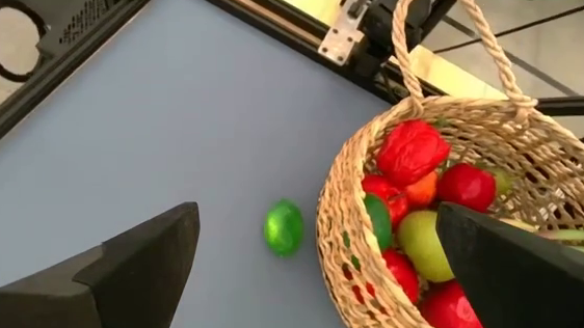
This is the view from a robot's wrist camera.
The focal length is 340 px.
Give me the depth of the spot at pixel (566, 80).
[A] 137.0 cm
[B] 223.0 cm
[B] 223.0 cm
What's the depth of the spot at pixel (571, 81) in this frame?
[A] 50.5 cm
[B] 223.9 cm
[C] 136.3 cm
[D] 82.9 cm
[B] 223.9 cm
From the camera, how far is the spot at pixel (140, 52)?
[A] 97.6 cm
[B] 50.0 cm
[B] 50.0 cm
